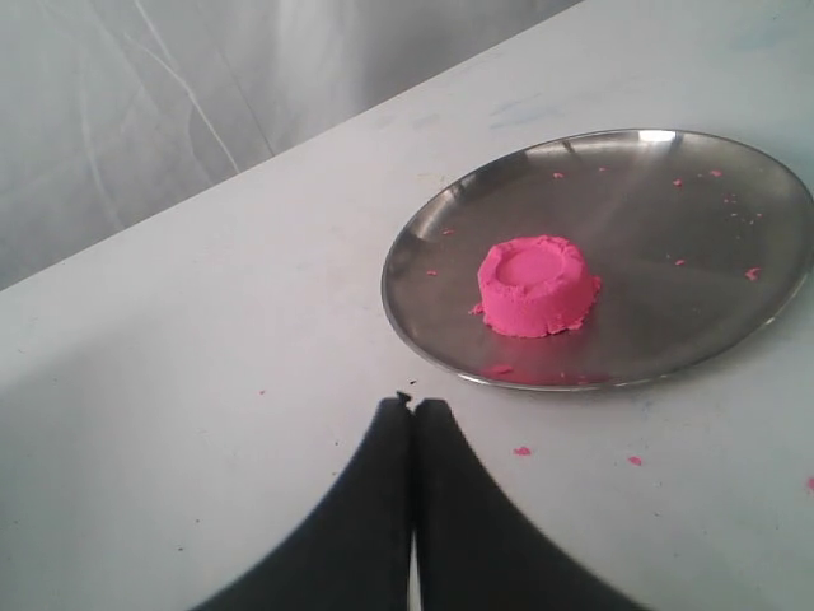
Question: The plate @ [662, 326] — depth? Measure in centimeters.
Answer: 33.1

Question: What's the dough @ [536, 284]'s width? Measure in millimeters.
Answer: 67

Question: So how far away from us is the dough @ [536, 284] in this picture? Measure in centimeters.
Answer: 34.9

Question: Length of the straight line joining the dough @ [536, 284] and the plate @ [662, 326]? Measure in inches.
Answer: 2.7

